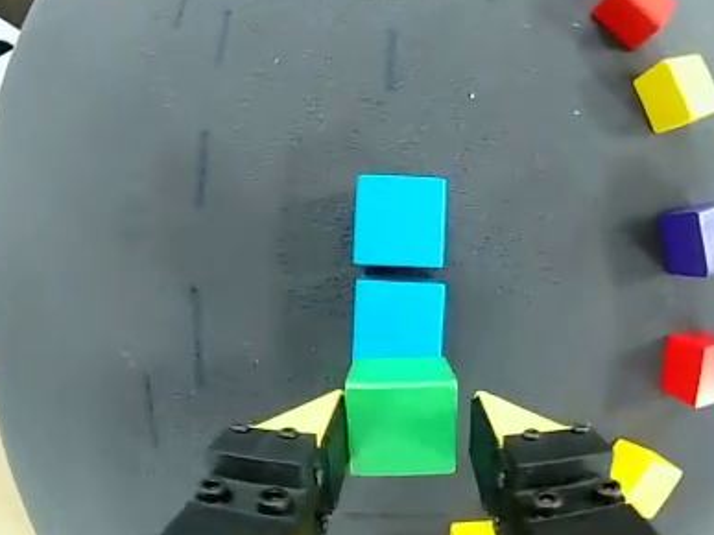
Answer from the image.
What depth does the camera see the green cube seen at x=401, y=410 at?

98 millimeters

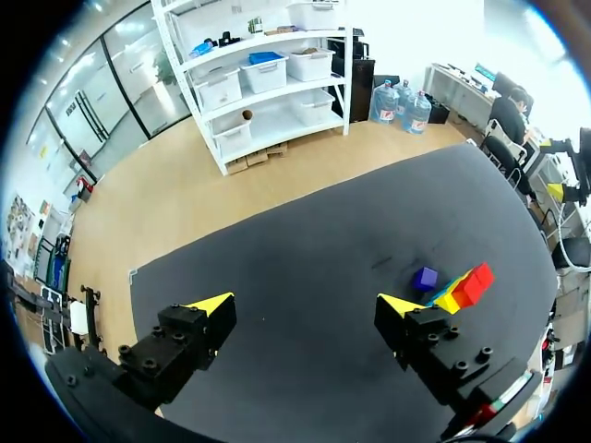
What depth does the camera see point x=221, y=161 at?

1309 millimeters

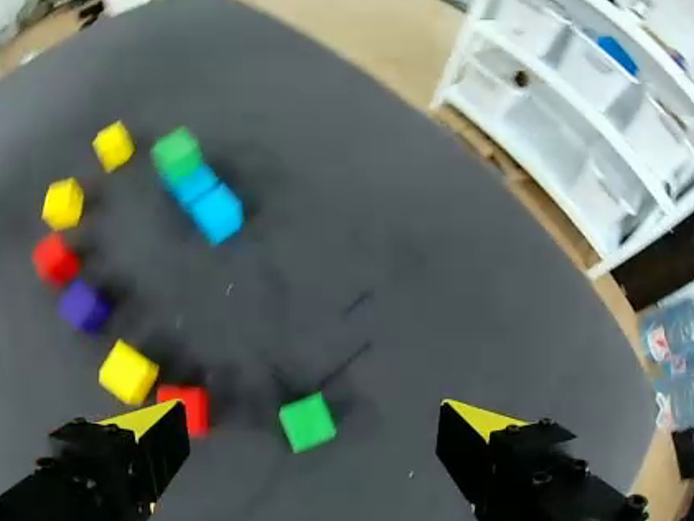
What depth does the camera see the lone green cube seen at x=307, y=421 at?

214 millimeters

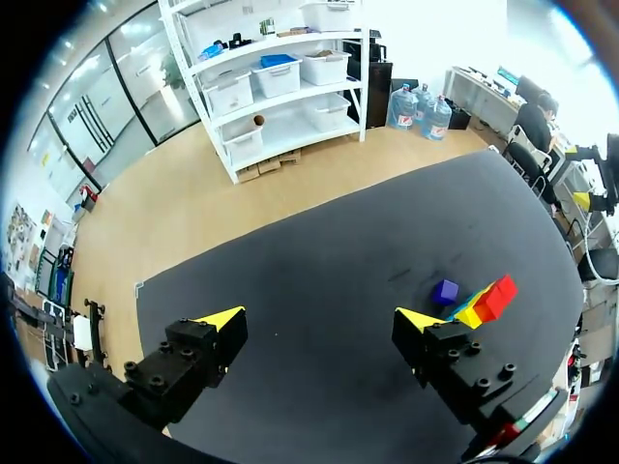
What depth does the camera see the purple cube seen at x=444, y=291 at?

262 millimeters

